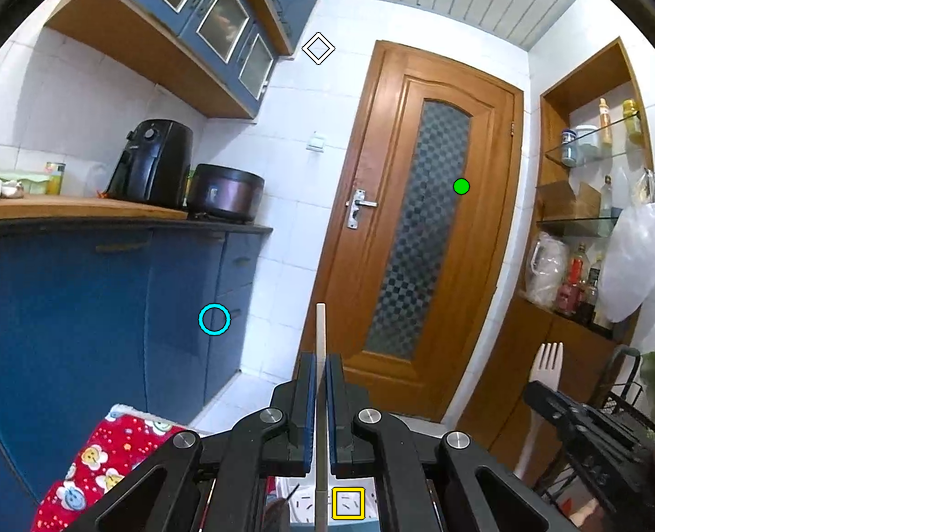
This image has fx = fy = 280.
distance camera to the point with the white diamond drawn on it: 1.192 m.
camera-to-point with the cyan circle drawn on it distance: 0.975 m.
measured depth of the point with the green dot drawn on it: 1.199 m.
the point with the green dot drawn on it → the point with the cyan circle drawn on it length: 1.222 m.
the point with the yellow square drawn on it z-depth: 0.232 m.
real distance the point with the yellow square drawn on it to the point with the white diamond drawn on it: 1.741 m.
